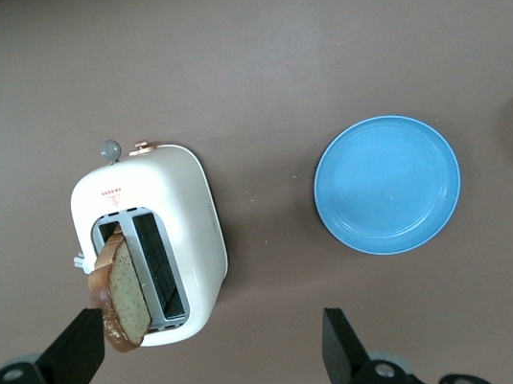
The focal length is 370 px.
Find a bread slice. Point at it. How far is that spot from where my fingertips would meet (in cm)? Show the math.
Where the fingertips would meet: pixel (214, 316), depth ≈ 16.4 cm
Bread slice: pixel (116, 293), depth ≈ 36.7 cm
Forward = object depth - fingertip depth = 36.7 - 16.4 = 20.3 cm
Right of the fingertips ≈ -11.0 cm
Down from the fingertips ≈ 5.5 cm
Straight-line distance = √(forward² + right² + down²) = √(20.3² + (-11.0)² + 5.5²) = 23.7 cm
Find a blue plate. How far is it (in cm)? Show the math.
Location: (386, 185)
Edges: (314, 185), (459, 185)
Span in pixels = 459 - 314 = 145 px
Physical span ≈ 19.9 cm
Distance = focal length · physical span / span in pixels = 370 · 19.9 / 145 = 50.8 cm
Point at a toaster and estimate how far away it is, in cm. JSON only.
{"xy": [152, 192], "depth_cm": 40.6}
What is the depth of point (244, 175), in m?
0.556
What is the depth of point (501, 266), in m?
0.545
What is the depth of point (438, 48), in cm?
49.8
